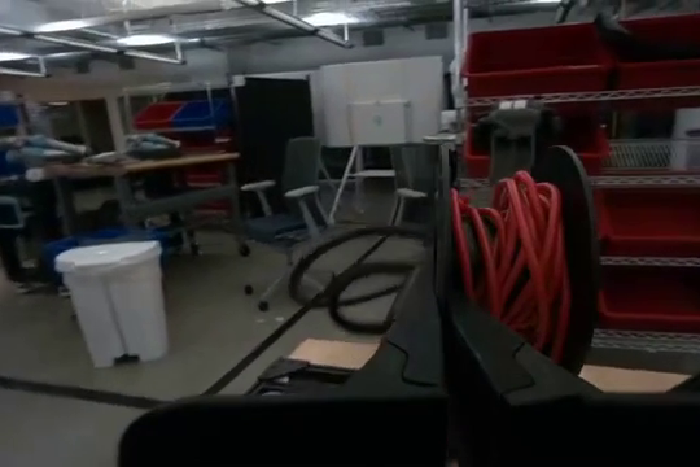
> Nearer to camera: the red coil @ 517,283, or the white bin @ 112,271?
the red coil
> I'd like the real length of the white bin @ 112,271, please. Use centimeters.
approximately 60.3 centimeters
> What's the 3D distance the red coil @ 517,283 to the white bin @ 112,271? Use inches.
approximately 97.0 inches
